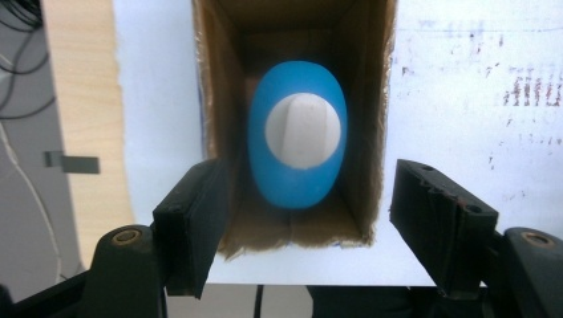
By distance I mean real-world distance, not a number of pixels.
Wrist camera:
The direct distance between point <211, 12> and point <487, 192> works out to 35 centimetres.
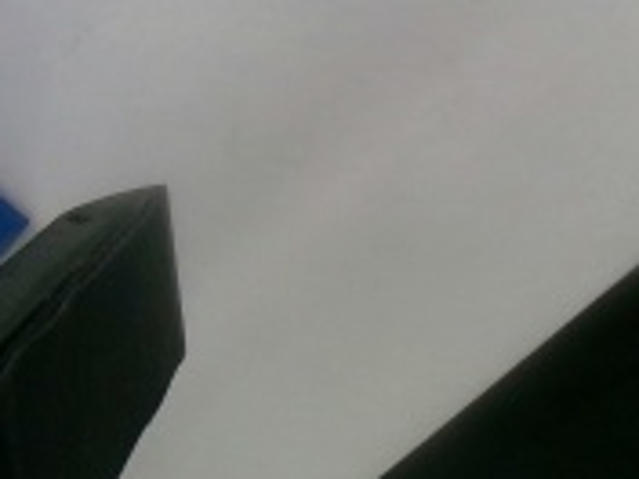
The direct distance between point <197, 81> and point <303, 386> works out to 10 centimetres.
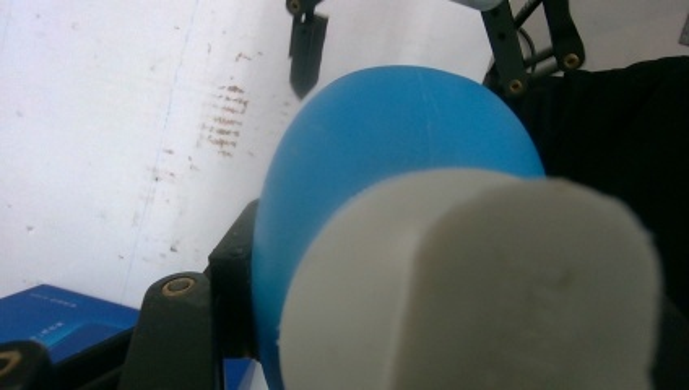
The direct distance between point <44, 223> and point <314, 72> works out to 37 centimetres.
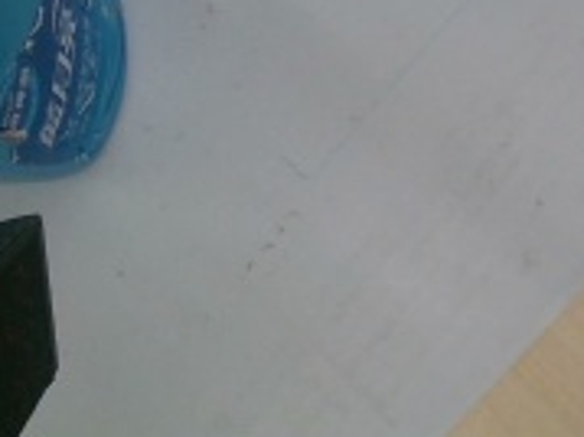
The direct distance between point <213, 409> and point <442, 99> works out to 17 centimetres.
